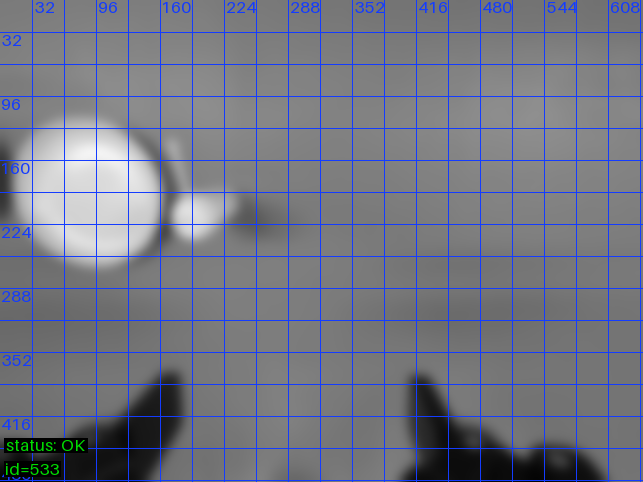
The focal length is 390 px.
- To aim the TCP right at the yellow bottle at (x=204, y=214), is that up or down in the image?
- In image space, the end effector points at the yellow bottle at (x=204, y=214) after moving up.
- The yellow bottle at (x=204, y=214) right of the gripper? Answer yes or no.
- no
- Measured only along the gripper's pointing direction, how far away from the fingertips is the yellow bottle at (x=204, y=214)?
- Only counting the approach direction, the yellow bottle at (x=204, y=214) is forward of the fingertip plane by 0.257 meters.
